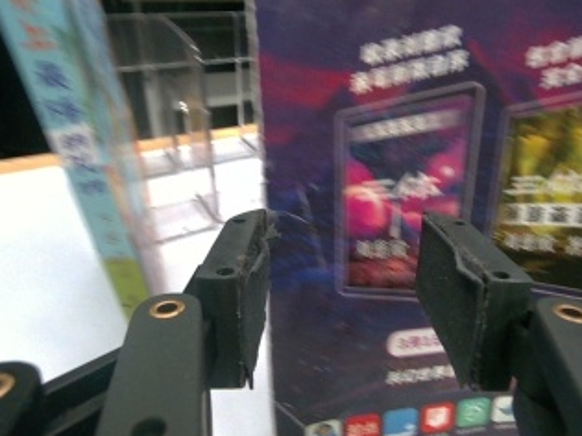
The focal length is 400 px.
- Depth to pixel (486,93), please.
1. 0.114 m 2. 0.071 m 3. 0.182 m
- 1. 0.114 m
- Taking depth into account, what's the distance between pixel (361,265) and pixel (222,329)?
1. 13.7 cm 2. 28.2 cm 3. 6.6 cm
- 3. 6.6 cm
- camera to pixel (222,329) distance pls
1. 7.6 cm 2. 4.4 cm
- 1. 7.6 cm
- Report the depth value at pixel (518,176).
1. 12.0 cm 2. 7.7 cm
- 1. 12.0 cm
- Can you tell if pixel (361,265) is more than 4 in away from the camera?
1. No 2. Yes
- 2. Yes
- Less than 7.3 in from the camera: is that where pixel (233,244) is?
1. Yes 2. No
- 1. Yes
